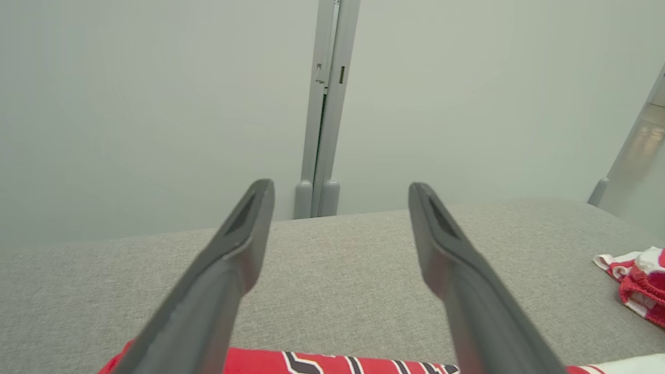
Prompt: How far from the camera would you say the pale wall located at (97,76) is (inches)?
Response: 21.1 in

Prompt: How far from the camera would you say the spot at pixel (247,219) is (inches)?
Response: 3.4 in

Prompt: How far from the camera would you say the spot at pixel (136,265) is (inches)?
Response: 12.4 in

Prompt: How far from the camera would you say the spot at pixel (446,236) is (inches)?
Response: 3.3 in

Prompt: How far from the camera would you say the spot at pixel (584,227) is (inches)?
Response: 20.2 in

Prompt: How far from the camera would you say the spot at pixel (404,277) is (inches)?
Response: 13.6 in

